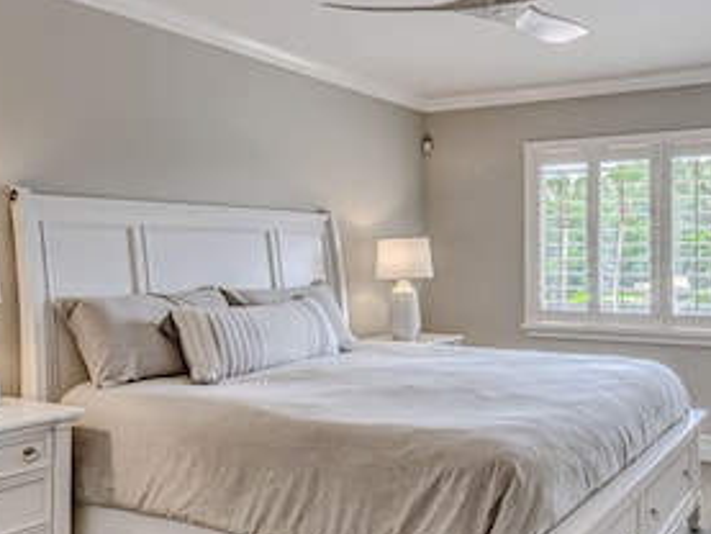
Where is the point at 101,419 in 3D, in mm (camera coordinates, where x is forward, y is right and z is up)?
(3222, -959, -583)

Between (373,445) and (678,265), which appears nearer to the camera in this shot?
(373,445)

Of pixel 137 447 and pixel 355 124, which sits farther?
pixel 355 124

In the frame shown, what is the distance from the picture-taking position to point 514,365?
362 cm

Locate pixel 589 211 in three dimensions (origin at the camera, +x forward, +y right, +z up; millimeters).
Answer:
(5363, 1654, 392)

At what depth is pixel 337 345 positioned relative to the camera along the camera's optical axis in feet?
14.2

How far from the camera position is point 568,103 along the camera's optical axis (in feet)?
17.8

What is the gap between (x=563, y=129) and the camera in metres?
5.46

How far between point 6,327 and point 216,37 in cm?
187

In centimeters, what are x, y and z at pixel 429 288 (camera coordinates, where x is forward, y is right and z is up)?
(617, 61, -16)

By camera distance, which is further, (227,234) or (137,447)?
(227,234)

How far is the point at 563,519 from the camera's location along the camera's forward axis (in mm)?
2366

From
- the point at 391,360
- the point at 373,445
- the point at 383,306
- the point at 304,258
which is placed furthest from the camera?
the point at 383,306

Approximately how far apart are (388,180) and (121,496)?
324 cm

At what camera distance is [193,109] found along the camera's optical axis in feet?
14.1

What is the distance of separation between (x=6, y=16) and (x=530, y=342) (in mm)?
3847

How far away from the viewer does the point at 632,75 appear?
5.02 m

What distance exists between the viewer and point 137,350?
3471 millimetres

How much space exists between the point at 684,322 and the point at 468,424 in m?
3.04

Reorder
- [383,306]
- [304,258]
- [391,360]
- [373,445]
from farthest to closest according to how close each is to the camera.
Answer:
[383,306] > [304,258] > [391,360] > [373,445]

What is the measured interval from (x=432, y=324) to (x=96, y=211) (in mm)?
3073

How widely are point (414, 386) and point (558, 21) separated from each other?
5.06 ft

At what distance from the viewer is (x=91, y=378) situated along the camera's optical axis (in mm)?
3546
